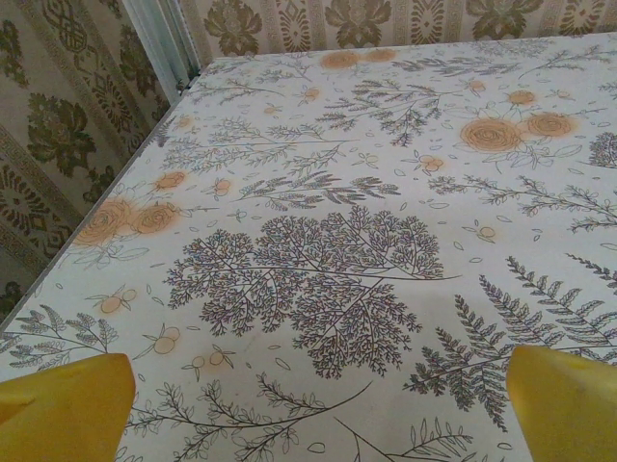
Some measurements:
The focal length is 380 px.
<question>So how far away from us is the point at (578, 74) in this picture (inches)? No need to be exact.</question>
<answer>12 in</answer>
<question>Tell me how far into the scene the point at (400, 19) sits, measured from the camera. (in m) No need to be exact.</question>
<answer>0.38 m</answer>
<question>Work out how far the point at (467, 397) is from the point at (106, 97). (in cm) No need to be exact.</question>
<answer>40 cm</answer>
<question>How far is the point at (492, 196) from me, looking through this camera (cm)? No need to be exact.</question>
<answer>23 cm</answer>
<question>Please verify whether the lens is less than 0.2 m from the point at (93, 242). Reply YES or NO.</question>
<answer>NO</answer>
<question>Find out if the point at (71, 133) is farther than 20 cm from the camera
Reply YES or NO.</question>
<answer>YES</answer>
